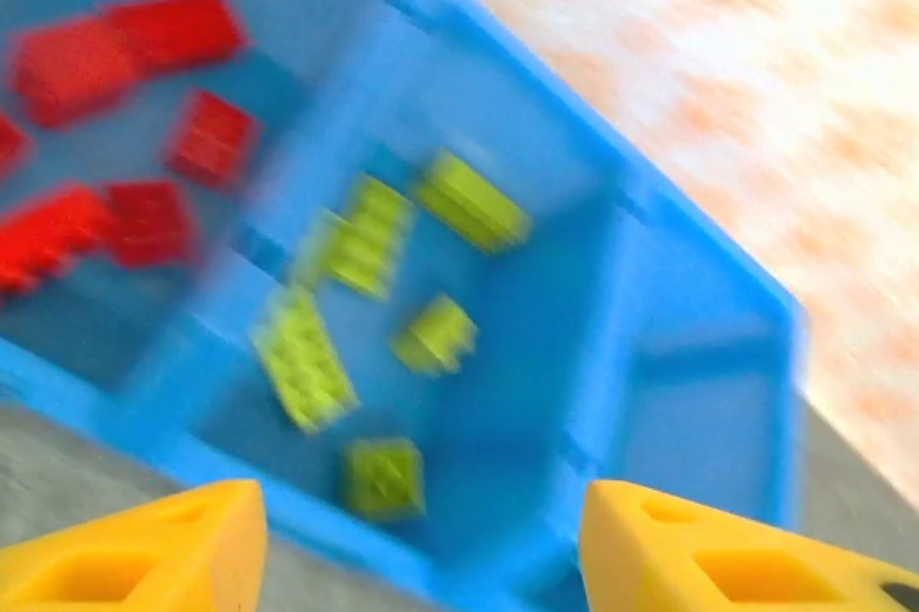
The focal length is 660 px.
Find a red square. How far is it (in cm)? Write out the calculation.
Location: (75, 67)
Edge pixels: (15, 90), (124, 45)
Apparent span = √((124 − 15)² + (90 − 45)²) = 118 px
Actual span ≈ 4.9 cm
Depth = focal length × actual span / apparent span = 660 × 4.9 / 118 = 27.4 cm
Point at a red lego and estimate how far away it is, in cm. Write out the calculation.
Location: (152, 232)
Edge pixels: (151, 180), (151, 264)
Apparent span = 264 − 180 = 84 px
Actual span ≈ 3.7 cm
Depth = focal length × actual span / apparent span = 660 × 3.7 / 84 = 29.1 cm
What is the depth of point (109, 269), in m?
0.29
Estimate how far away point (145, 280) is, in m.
0.30
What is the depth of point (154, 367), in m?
0.21
